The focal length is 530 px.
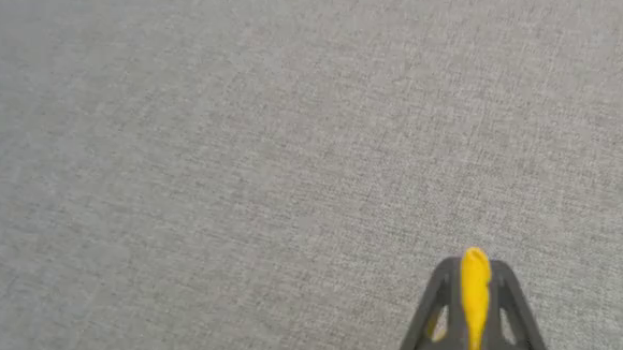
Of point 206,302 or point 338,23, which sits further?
point 338,23

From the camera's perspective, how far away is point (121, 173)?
0.197 m

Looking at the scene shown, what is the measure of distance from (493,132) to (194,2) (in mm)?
144

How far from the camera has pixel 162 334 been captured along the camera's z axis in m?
0.158

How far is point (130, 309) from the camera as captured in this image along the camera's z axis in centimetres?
16.5

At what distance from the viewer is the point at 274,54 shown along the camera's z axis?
0.716 ft

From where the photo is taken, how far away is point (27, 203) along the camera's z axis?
0.199 metres

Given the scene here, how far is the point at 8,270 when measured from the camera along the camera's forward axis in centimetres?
18.5

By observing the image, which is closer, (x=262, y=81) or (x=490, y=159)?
(x=490, y=159)

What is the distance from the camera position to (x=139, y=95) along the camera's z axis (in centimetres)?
21.9

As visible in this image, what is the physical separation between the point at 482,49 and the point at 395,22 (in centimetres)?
3.9

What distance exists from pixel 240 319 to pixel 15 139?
0.117m

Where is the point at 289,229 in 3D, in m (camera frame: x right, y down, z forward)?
(-0.006, 0.017, 0.168)

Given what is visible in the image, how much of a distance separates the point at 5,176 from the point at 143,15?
0.086 metres

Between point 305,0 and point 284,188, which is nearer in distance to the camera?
point 284,188

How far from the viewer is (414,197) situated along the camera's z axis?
16.4 cm

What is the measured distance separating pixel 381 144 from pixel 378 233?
0.035 meters

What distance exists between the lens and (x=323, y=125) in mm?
191

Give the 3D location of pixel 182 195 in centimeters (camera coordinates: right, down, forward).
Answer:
(-4.0, 0.7, 18.5)

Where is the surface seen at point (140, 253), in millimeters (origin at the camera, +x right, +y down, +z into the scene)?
(-50, 24, 176)

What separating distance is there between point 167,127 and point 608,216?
15.3 cm
